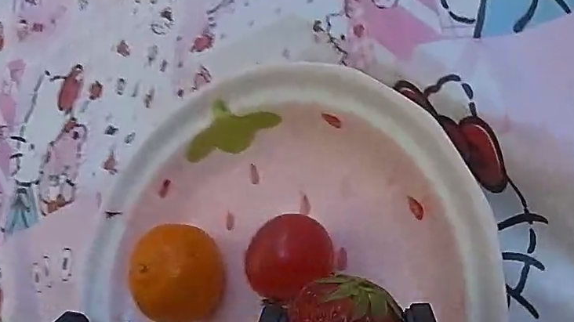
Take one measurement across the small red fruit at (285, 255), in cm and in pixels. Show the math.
Actual span ~ 3.3 cm
Endpoints: (248, 281), (324, 230)
Span in pixels = sqrt((324 - 248)**2 + (281 - 230)**2) = 92 px
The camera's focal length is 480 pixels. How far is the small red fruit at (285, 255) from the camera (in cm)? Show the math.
Depth = focal length * actual span / span in pixels = 480 * 3.3 / 92 = 17.2 cm
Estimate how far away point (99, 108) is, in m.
0.261
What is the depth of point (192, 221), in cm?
21.9
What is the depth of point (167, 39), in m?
0.249
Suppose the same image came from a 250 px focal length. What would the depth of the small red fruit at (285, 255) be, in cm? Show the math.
Depth = focal length * actual span / span in pixels = 250 * 3.3 / 92 = 9.0 cm
